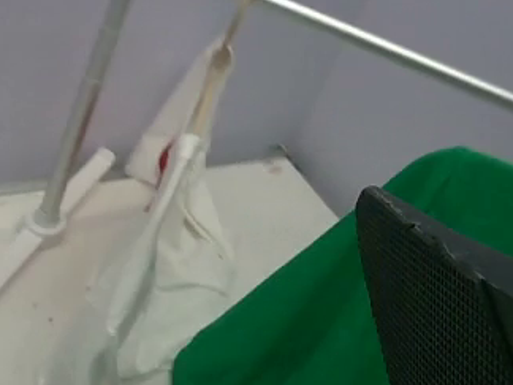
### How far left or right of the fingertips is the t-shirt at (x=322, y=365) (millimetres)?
Roughly 85 mm right.

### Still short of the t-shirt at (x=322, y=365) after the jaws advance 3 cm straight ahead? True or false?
true

